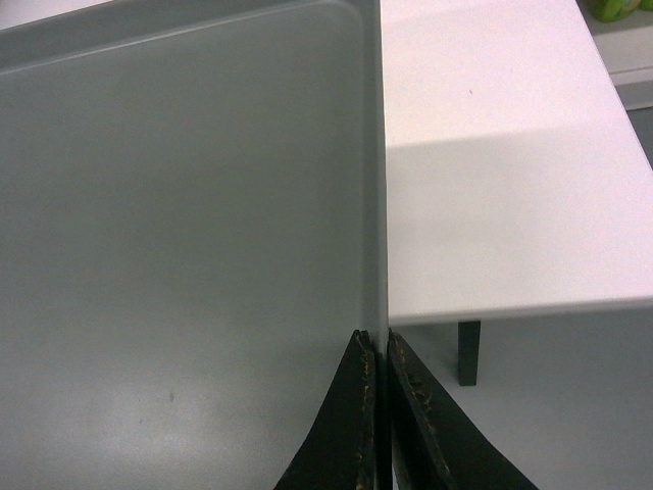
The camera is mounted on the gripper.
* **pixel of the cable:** No cable visible.
* **the tray near x=185, y=226 z distance from camera:** 14 centimetres.
